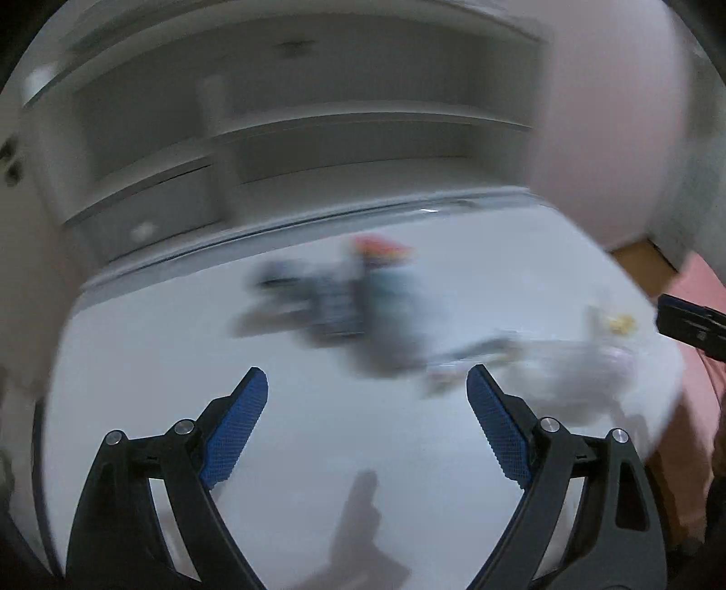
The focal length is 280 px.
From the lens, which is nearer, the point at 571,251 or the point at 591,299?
the point at 591,299

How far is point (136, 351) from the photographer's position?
0.20 metres

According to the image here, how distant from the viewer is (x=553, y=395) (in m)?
0.18

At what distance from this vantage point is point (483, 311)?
0.776ft

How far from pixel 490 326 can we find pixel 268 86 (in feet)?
1.44

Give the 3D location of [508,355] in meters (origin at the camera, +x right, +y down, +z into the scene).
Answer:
(0.120, 0.050, 0.205)

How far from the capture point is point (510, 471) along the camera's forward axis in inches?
2.52

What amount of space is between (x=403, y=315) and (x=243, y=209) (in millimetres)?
272

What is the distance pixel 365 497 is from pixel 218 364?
14.8cm

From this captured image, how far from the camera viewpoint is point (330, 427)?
0.556 feet

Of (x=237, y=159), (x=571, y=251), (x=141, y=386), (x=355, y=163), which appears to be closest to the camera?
(x=141, y=386)

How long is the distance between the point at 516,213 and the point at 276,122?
35.3 cm

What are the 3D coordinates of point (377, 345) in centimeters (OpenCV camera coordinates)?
(1.1, 3.9, 21.3)

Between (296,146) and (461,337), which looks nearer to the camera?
(461,337)

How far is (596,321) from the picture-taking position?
8.87 inches

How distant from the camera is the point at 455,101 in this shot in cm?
42.7

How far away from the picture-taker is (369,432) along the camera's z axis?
6.60 inches
